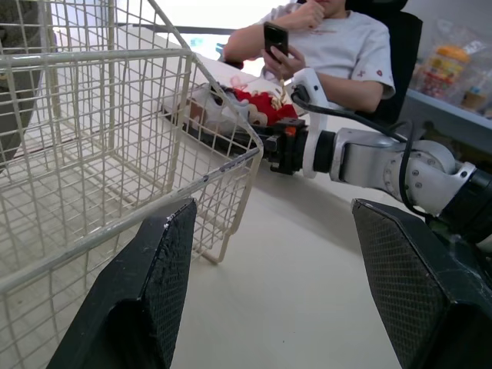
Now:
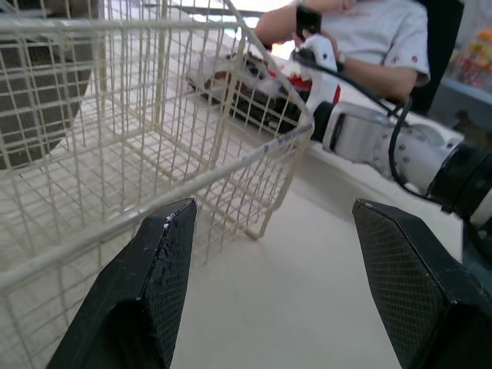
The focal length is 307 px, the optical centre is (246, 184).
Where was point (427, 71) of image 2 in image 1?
[392, 84]
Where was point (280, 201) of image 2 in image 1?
[237, 225]
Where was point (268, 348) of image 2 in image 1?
out of view
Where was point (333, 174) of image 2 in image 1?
[298, 190]
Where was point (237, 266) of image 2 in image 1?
[194, 294]
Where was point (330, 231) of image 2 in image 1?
[293, 251]
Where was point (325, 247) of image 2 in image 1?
[288, 267]
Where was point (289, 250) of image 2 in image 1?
[250, 274]
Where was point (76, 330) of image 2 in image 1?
on the gripper
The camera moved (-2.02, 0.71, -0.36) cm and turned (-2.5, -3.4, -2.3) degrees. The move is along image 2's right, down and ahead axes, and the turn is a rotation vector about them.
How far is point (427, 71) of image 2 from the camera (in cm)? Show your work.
Match in image 1: (392, 84)
Lens distortion: small
Without the rotation = (392, 84) rotated by (2.5, 3.4, 2.3) degrees = (422, 72)
Disparity in x = 422 − 427 = -5 px, too small to triangulate
Depth ≈ 97.1 cm
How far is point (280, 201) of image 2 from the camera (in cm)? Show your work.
Match in image 1: (237, 225)
Lens distortion: small
Without the rotation = (237, 225) rotated by (2.5, 3.4, 2.3) degrees = (254, 211)
Disparity in x = 254 − 280 = -26 px
Pixels from centre = 254 − 246 = 8 px
Depth = (focal length × move right − pixels from centre × move ahead) / disparity = (307 × (-2.02) − 8 × (-0.36)) / (-26) = (-620.14 − (-2.88)) / (-26) = -617.26 / (-26) = 23.7 cm
